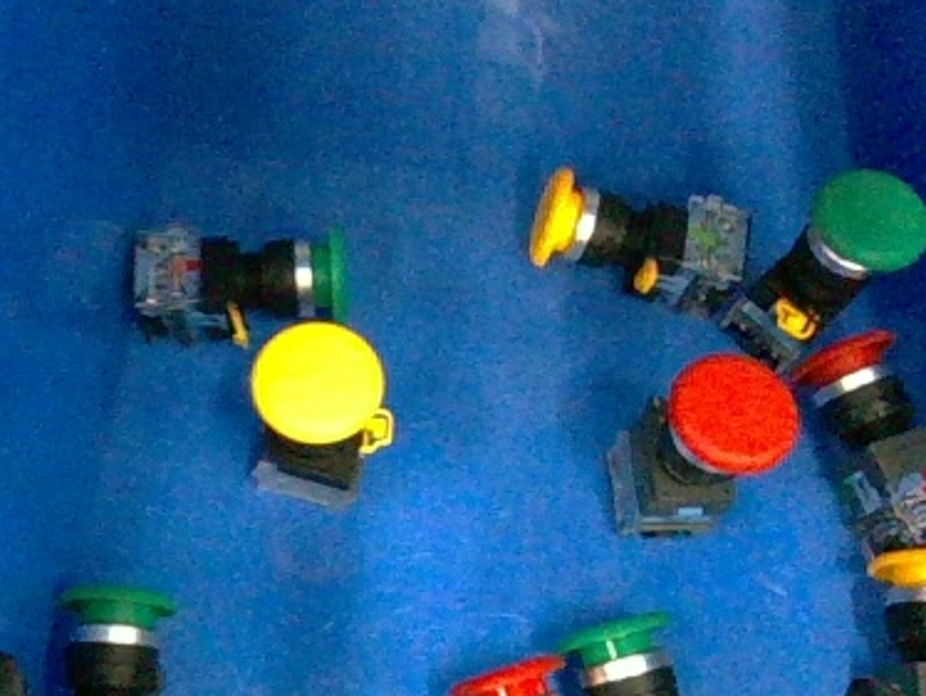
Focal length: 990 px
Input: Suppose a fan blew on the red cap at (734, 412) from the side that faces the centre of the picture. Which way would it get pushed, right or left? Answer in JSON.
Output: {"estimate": "right"}
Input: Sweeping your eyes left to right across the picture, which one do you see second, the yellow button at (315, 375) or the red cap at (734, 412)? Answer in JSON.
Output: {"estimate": "the red cap"}
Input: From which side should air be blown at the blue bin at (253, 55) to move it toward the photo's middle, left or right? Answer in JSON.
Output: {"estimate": "left"}
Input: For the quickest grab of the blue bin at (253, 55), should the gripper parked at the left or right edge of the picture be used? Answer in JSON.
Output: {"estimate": "left"}
